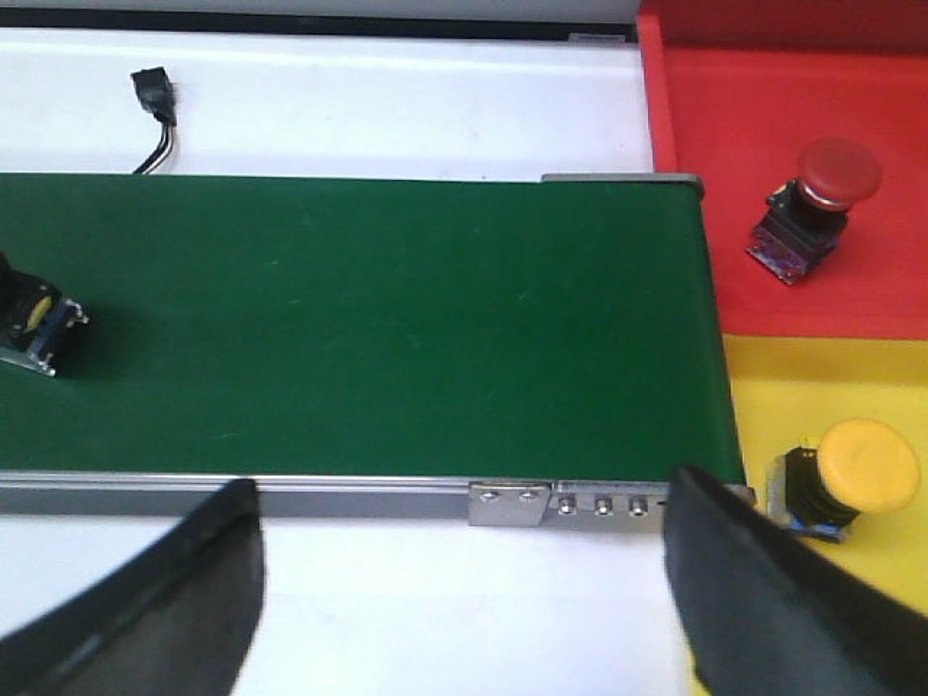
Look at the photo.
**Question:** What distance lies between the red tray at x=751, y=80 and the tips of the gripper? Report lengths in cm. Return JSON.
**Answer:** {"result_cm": 44.7}

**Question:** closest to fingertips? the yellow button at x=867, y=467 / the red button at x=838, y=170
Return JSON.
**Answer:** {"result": "yellow button"}

